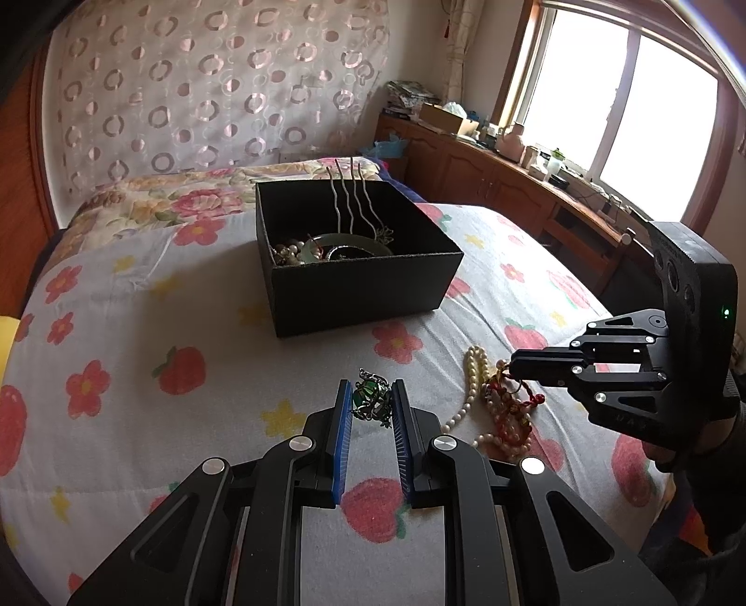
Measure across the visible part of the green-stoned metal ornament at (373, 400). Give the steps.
Actual size ~ 2.0 cm
Opposite edges: (368, 420), (381, 376)
Size in pixels = sqrt((381 - 368)**2 + (420 - 376)**2) = 46 px
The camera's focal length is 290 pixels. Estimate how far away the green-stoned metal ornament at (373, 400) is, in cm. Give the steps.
Distance from the camera = focal length * actual size / size in pixels = 290 * 2.0 / 46 = 12.6 cm
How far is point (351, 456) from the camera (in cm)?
13.5
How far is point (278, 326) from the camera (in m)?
0.167
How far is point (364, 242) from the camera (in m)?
0.237
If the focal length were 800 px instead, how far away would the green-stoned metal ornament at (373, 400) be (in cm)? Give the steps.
Distance from the camera = focal length * actual size / size in pixels = 800 * 2.0 / 46 = 34.8 cm
